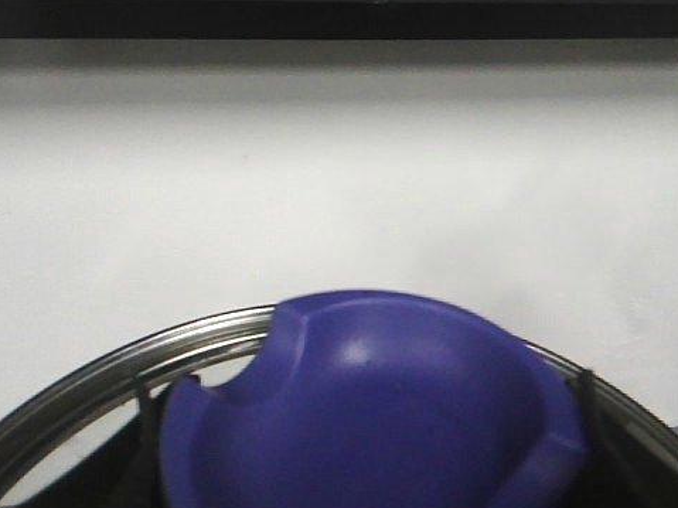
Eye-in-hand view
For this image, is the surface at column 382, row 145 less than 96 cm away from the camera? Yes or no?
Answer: yes
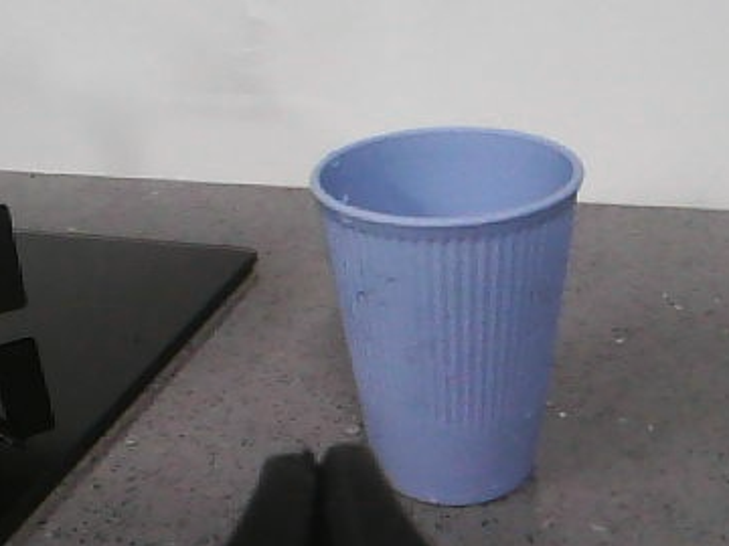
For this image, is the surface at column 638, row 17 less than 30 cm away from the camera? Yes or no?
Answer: no
